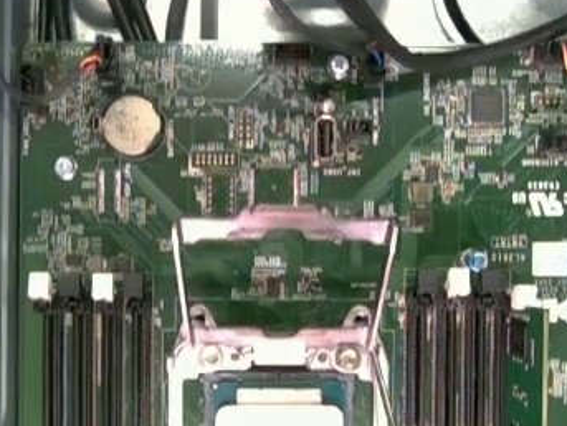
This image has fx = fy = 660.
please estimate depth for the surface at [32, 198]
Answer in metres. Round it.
About 0.22 m.

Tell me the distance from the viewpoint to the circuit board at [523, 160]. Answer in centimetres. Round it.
Roughly 23 cm.

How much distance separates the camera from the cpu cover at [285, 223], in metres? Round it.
It's about 0.23 m away.

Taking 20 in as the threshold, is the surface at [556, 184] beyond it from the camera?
Nope.

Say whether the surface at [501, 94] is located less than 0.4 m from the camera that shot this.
Yep.

